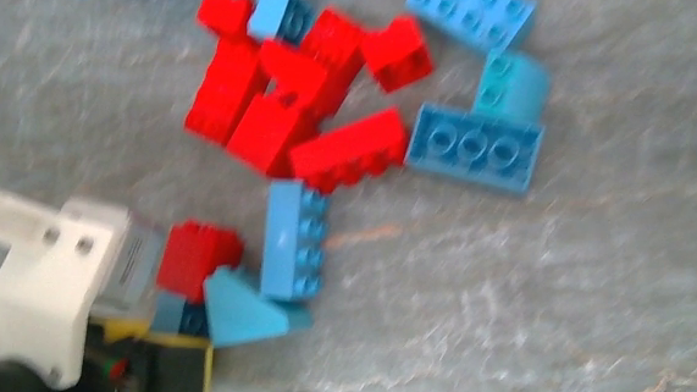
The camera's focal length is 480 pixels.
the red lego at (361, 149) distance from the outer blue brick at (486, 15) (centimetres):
9.7
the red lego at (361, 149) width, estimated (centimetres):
3.0
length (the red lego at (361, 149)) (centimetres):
6.5
